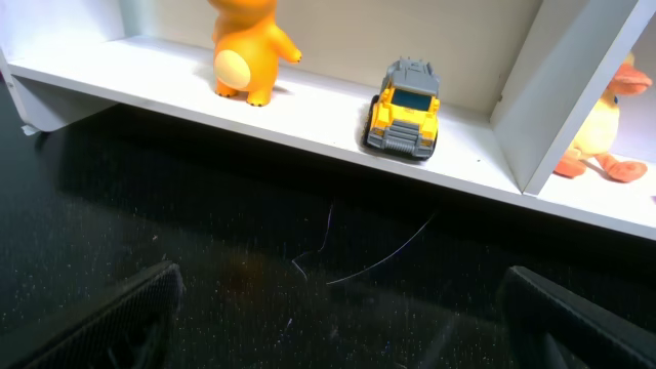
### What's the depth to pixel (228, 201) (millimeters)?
around 359 mm

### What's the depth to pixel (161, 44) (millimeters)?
around 477 mm

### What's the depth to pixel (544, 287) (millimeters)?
around 81 mm

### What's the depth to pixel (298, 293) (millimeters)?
around 276 mm

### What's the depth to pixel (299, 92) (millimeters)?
around 397 mm

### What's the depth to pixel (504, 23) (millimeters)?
around 378 mm

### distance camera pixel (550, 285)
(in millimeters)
around 81 mm

